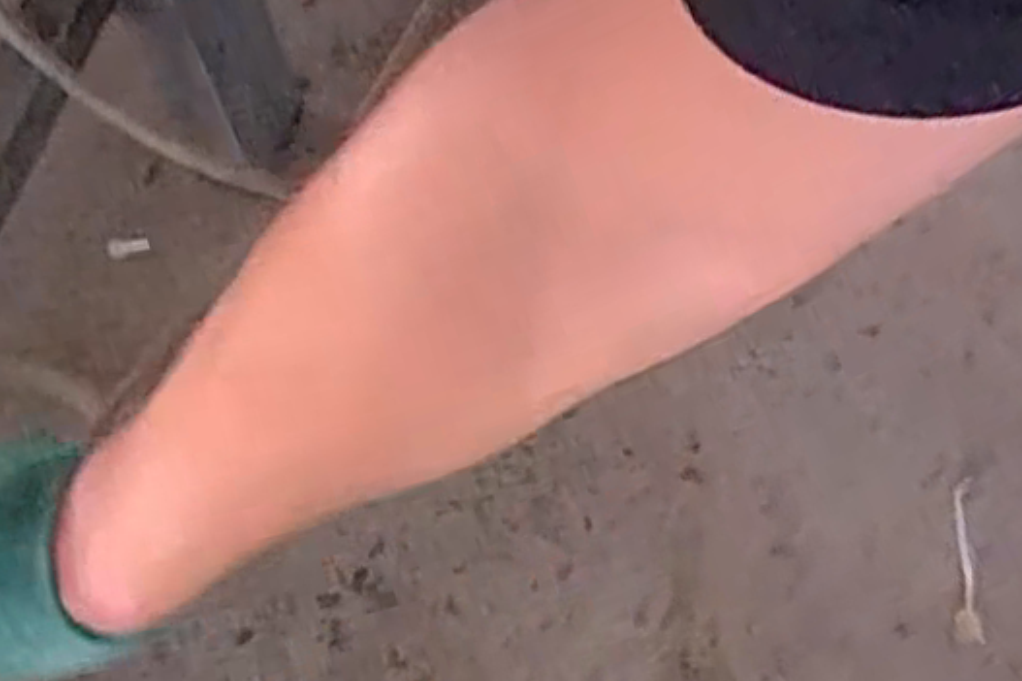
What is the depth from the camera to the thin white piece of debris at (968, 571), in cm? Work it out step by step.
Opposite edges: (955, 486), (970, 645)
Physical size parallel to the image plane ≈ 7.3 cm
Size in the image = √((970 - 955)² + (645 - 486)²) = 160 px
Focal length ≈ 1210 px
Depth = focal length · physical size / size in the image = 1210 · 7.3 / 160 = 55.2 cm
